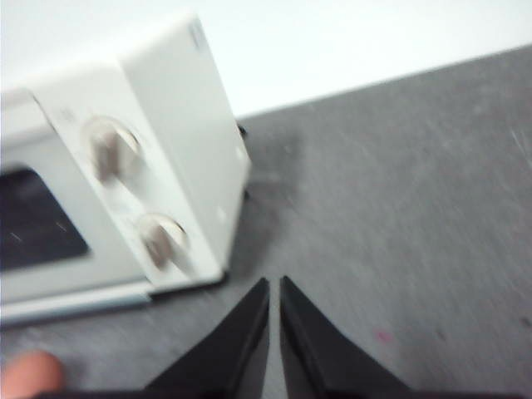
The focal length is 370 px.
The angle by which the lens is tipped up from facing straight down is 60°.
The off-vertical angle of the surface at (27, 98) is 5°.
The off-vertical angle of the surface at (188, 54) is 0°.
